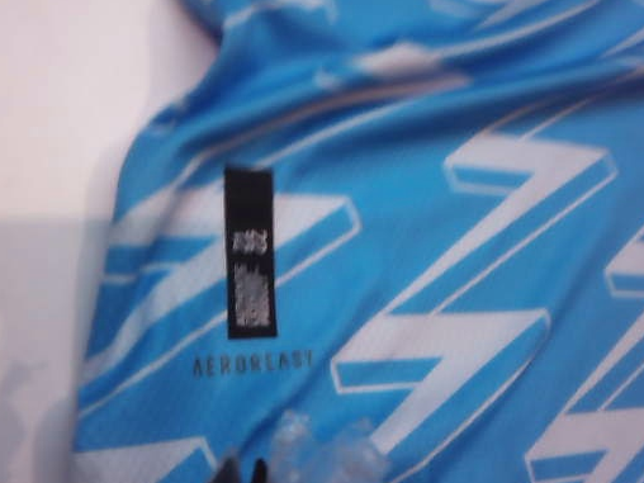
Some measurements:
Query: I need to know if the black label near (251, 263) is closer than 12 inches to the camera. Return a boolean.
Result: True
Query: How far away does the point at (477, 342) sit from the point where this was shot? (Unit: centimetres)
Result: ~21.3 centimetres.
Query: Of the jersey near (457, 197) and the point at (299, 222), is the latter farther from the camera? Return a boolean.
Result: False
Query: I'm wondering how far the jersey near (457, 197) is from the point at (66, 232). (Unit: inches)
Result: ~5.4 inches.
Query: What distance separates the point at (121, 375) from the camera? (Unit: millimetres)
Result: ~148 millimetres.
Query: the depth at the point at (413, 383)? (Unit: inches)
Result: ~7.8 inches.
